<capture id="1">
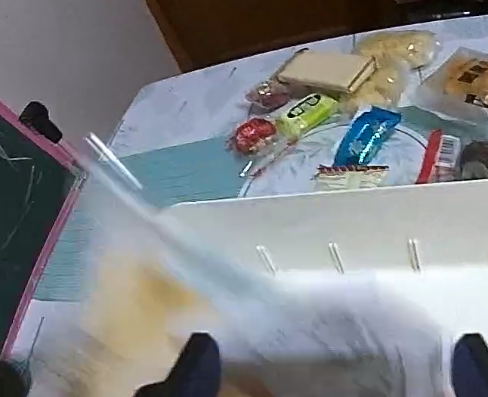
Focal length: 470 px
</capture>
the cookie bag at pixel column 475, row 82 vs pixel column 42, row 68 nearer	The cookie bag at pixel column 475, row 82.
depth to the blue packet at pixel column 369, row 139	42.0 centimetres.
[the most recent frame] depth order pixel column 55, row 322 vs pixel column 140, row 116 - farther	Pixel column 140, row 116.
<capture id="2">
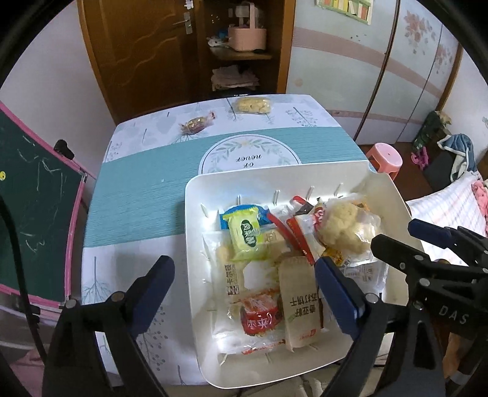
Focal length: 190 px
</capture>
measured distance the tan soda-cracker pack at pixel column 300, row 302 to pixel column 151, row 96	169.2 centimetres.
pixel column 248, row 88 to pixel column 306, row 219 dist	115.1 centimetres.
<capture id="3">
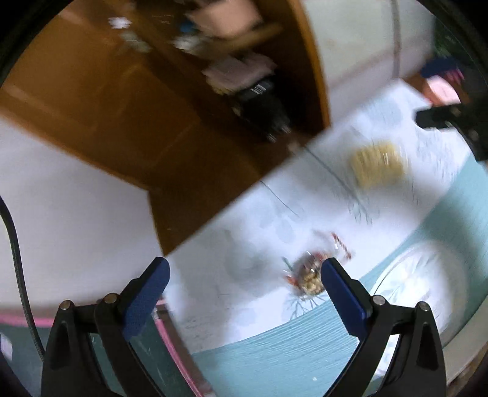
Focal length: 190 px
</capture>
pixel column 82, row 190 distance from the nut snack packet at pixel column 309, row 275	120.2 centimetres.
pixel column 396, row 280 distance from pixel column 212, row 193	109.6 centimetres.
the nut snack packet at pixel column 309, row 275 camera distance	20.8 centimetres.
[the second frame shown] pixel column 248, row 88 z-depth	106.1 centimetres.
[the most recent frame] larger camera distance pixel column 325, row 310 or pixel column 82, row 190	Pixel column 82, row 190.
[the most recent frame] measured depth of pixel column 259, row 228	27.9 centimetres.
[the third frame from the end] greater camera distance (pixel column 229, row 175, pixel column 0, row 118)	Pixel column 0, row 118.
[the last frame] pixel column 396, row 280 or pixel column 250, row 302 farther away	Pixel column 250, row 302.
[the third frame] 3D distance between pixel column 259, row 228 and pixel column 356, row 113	26.3 centimetres.
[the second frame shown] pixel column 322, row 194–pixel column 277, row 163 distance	11.0 centimetres.
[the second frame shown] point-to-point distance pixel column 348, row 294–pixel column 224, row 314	17.4 centimetres.
